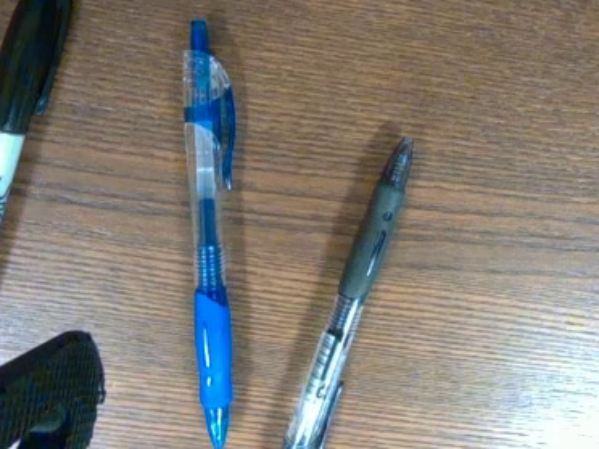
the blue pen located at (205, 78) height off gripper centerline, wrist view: 2.6 centimetres up
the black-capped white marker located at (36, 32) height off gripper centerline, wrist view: 4.1 centimetres up
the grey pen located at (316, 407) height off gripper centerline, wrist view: 7.8 centimetres down
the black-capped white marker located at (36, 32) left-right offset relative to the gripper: 10.0 centimetres to the left
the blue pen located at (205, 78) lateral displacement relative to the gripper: 5.0 centimetres to the left
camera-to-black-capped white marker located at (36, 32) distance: 16.0 centimetres
